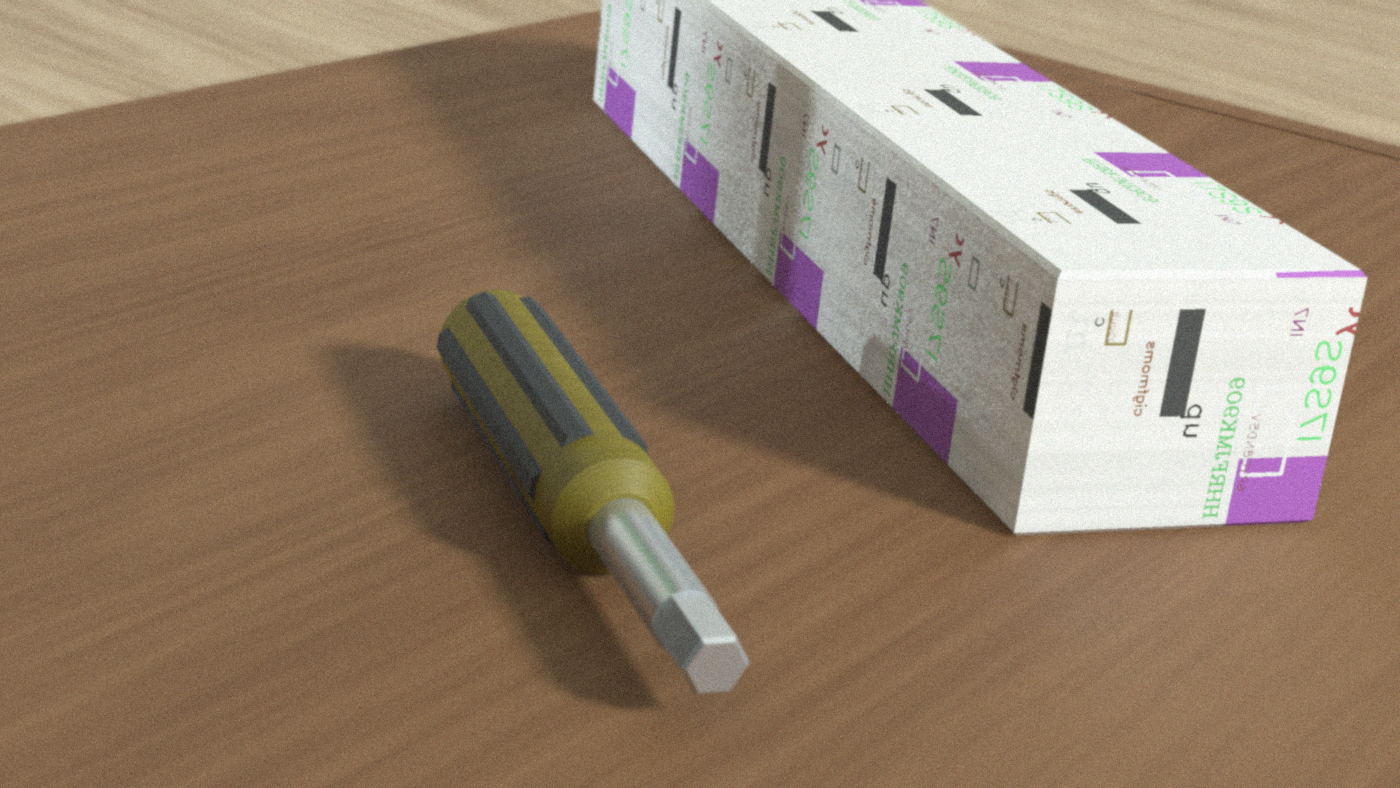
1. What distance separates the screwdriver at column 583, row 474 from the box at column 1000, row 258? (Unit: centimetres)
7 cm
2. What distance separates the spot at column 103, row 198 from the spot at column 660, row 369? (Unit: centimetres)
11 cm
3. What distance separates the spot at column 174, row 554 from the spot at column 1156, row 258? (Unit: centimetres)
12 cm
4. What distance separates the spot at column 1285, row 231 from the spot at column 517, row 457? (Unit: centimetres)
11 cm
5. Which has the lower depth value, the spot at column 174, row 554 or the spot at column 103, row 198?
the spot at column 174, row 554
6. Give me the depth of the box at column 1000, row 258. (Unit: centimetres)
30 cm
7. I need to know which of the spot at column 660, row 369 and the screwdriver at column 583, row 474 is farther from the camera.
the spot at column 660, row 369
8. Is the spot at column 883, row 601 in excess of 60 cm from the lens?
no
